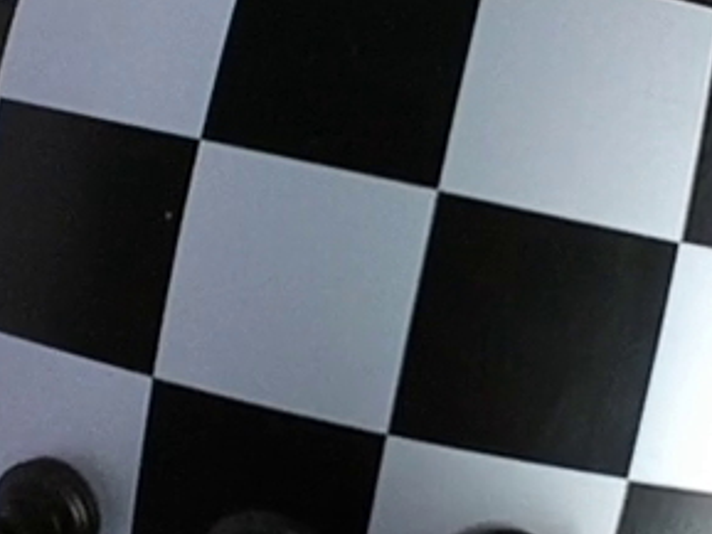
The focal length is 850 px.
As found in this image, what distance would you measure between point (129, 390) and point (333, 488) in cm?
3.0

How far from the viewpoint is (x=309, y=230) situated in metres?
0.107

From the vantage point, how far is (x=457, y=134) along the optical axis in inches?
4.12

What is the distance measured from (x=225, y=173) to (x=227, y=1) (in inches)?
0.90

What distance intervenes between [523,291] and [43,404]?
6.7 centimetres

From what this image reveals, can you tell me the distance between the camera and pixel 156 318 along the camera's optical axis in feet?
0.360

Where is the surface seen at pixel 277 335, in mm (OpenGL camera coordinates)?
(-10, -9, -108)

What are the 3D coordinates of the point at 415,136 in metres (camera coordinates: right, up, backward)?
(0.007, 0.016, -0.105)

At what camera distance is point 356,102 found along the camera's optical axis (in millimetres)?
106

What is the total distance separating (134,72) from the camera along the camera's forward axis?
109 mm

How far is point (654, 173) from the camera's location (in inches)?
4.01

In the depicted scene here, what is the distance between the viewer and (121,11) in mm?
109

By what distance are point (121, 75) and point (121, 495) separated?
0.056 metres

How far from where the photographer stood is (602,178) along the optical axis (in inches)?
4.04

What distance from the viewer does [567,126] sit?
103 mm

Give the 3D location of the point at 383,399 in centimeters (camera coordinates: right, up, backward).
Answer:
(0.3, -1.7, -10.6)

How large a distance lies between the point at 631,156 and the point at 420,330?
0.035 metres
